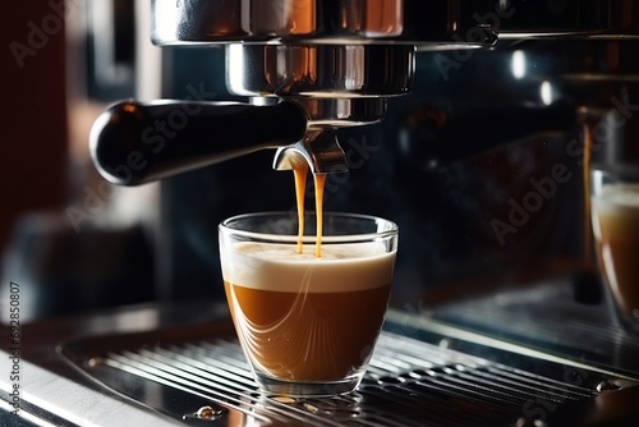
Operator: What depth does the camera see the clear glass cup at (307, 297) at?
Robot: 26.4 inches
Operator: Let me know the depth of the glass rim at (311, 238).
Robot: 26.5 inches
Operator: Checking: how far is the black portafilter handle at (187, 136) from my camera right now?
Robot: 23.3 inches
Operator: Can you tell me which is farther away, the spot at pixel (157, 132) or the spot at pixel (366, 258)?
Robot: The spot at pixel (366, 258)
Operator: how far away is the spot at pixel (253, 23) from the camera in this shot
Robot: 24.8 inches
